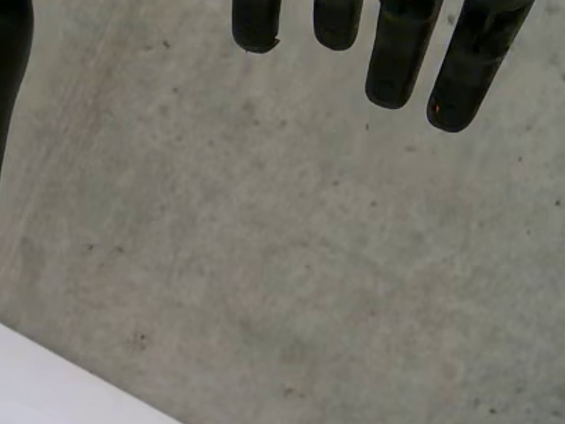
So how far away from us is the spot at pixel column 44, row 163 in this picture? Reply in plain English.
0.680 metres or so.

Camera distance of the spot at pixel column 131, row 402? Reply in plain English.
I'd estimate 0.681 metres.

What's the camera depth reading for the spot at pixel column 474, row 210? Reply in plain English.
It's about 0.666 metres away.

Camera distance of the spot at pixel column 148, row 210? Reply in plain English.
The spot at pixel column 148, row 210 sits about 0.679 metres away.

distance from the spot at pixel column 148, row 210 to the spot at pixel column 336, row 137? Reply in plain English.
Close to 0.249 metres.

Depth of the spot at pixel column 384, row 333 from the viewer? Reply in plain English.
0.679 metres.

Tell me the distance between the spot at pixel column 131, row 402 and the spot at pixel column 401, row 138. Reply in plain English.
approx 0.472 metres

